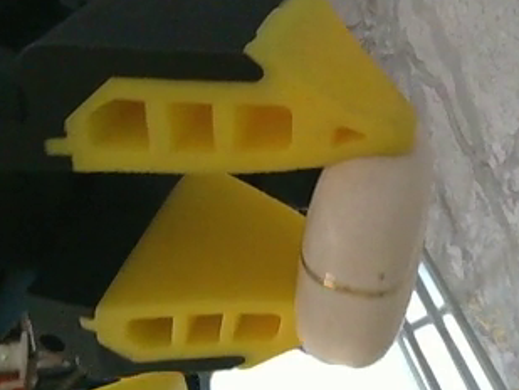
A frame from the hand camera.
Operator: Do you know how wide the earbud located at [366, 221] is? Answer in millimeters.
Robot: 23 millimeters
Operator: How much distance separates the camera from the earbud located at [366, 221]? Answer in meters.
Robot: 0.120 meters
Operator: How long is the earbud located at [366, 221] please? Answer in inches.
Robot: 1.6 inches
